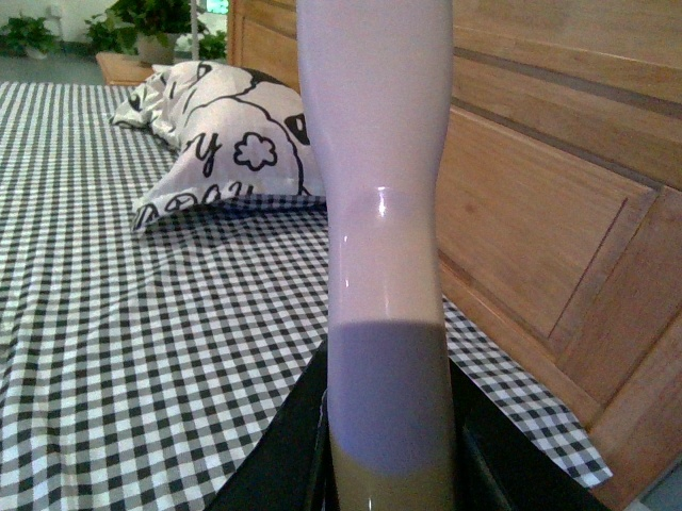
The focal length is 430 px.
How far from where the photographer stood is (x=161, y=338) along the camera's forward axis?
471 millimetres

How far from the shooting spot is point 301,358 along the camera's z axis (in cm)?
47.7

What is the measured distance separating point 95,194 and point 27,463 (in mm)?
530

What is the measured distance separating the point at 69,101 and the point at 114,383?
104.3 cm

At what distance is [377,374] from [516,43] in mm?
556

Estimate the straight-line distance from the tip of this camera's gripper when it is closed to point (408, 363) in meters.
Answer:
0.027

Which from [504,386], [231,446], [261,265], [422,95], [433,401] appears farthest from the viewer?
[261,265]

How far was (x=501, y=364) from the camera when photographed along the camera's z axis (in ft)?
1.753

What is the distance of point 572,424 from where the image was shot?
1.532ft

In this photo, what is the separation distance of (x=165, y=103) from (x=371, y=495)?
0.962 metres

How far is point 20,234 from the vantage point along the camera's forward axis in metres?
0.607

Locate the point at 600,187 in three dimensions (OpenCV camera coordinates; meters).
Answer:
(0.271, -0.076, 0.441)

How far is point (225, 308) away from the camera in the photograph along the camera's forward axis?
53.0 cm

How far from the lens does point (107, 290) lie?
1.733ft

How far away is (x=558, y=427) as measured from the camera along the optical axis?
46.0 cm

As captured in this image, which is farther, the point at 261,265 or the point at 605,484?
the point at 261,265

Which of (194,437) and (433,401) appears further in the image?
(194,437)

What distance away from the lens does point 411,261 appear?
0.082 meters

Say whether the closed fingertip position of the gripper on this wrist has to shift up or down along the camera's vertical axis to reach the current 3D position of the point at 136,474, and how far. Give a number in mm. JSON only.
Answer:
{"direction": "down", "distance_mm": 151}

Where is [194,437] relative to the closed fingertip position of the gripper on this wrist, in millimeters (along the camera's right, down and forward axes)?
(-138, 135, 275)

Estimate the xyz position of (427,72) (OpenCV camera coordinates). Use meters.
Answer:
(0.020, -0.044, 0.099)

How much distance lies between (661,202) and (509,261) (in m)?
0.180

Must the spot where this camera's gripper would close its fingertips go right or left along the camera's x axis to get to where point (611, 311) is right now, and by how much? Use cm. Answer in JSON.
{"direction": "right", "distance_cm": 27.4}

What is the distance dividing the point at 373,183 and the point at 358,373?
3.9 centimetres

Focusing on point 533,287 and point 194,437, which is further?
point 533,287

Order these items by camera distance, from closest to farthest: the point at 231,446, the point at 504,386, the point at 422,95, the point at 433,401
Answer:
the point at 433,401 → the point at 422,95 → the point at 231,446 → the point at 504,386

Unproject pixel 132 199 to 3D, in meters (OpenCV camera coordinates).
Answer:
(-0.365, -0.106, 0.738)
